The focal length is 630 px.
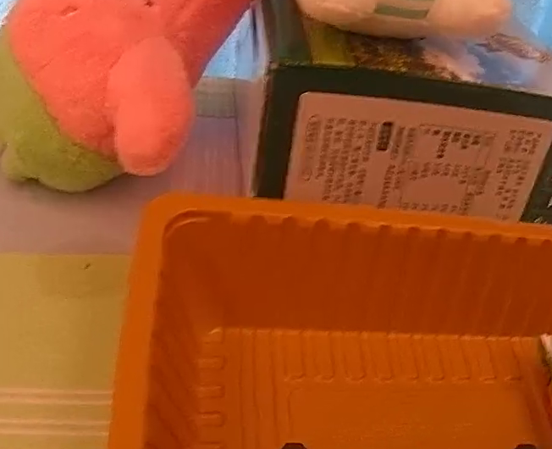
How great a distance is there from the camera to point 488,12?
0.311m

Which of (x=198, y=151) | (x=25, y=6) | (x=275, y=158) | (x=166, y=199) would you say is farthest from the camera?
(x=198, y=151)

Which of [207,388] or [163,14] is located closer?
[207,388]

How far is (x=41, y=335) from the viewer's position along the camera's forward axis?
31.5 cm

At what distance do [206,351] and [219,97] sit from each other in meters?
0.288

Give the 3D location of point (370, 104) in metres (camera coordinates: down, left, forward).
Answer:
(-0.063, -0.047, 0.324)

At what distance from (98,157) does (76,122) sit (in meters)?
0.031

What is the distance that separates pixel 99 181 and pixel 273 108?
0.142 meters

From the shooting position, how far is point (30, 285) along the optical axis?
1.117 feet

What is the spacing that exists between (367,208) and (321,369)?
0.273ft

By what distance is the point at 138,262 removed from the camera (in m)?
0.264

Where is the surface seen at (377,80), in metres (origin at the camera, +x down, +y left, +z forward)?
(-0.075, -0.050, 0.318)

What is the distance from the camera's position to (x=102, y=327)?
0.324 meters

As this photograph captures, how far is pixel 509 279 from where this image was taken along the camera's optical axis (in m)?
0.317

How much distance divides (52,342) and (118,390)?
0.373 ft

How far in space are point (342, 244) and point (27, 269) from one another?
185mm

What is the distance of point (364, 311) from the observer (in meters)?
0.323

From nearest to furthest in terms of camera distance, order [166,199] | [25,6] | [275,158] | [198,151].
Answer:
[166,199], [275,158], [25,6], [198,151]

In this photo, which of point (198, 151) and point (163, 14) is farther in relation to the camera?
point (198, 151)

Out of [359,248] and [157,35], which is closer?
[359,248]

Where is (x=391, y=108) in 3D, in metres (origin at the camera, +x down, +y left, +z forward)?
(-0.062, -0.059, 0.326)

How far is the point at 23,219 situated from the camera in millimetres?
383

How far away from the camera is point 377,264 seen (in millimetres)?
310
